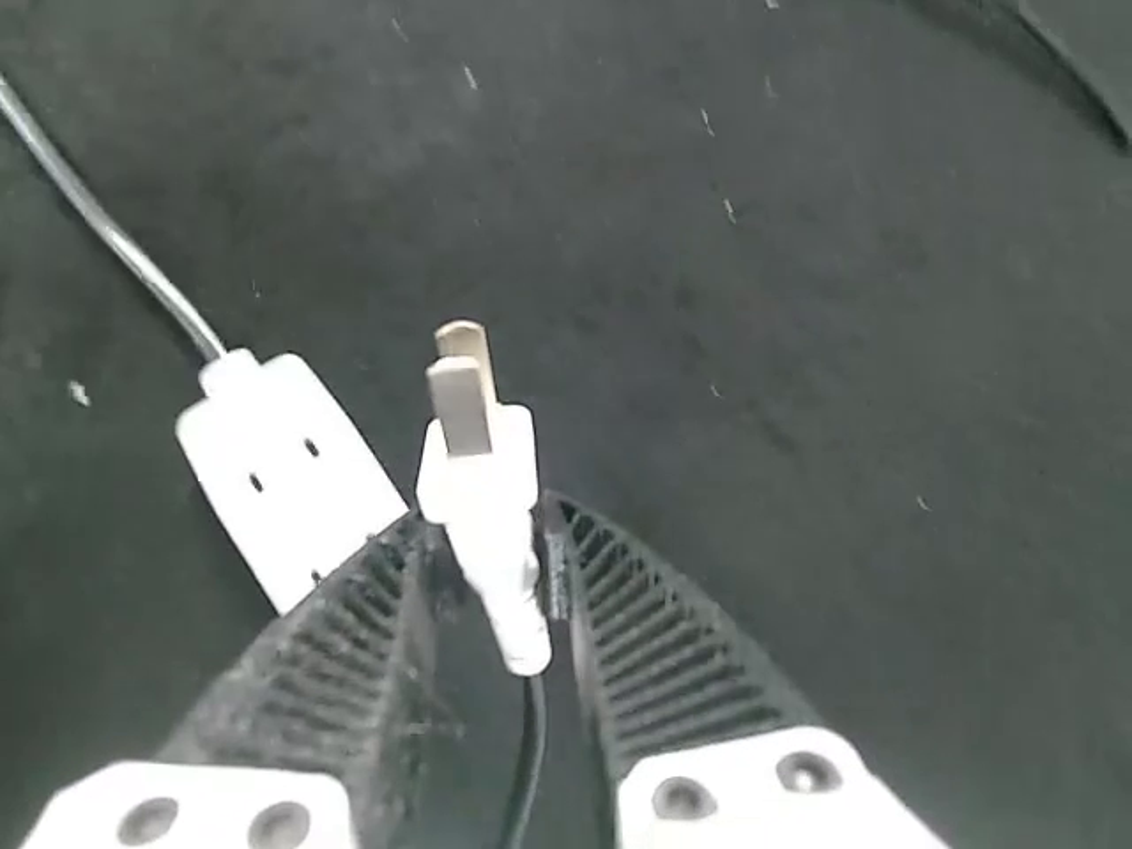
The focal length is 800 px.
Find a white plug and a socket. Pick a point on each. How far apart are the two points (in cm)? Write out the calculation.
White plug: pixel (476, 466), depth ≈ 12.0 cm
Socket: pixel (292, 469), depth ≈ 16.0 cm
Offset across the image ≈ 4.1 cm
Depth offset = 16.0 - 12.0 = 4.0 cm
Distance = sqrt(offset across the image^2 + depth offset^2) = sqrt(4.1^2 + 4.0^2) = 5.7 cm
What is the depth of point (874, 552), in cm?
19.7
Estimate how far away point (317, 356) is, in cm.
17.7
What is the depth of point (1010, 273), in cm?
21.9
